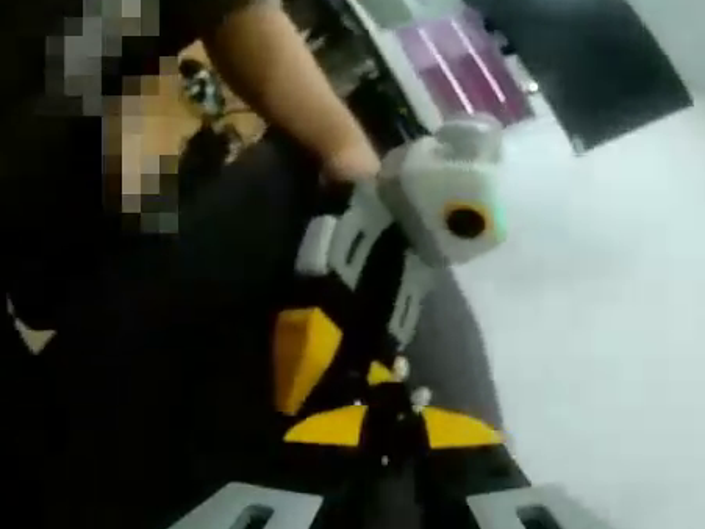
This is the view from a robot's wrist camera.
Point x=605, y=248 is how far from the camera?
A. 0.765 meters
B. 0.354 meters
A
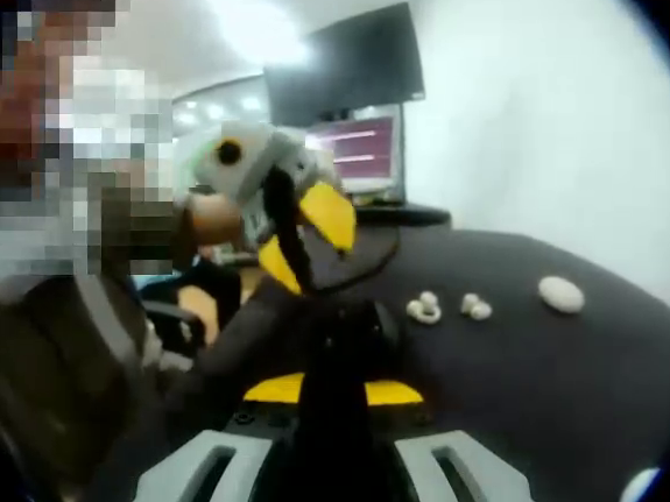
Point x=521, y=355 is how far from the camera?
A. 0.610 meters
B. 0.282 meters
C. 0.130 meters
C
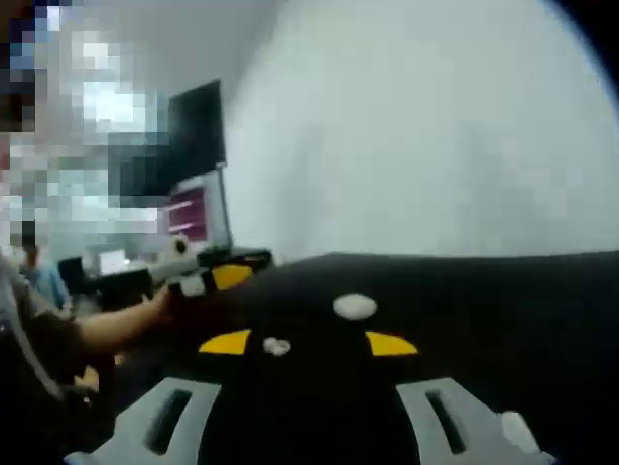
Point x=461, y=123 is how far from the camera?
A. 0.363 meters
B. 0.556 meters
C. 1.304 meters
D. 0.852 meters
A
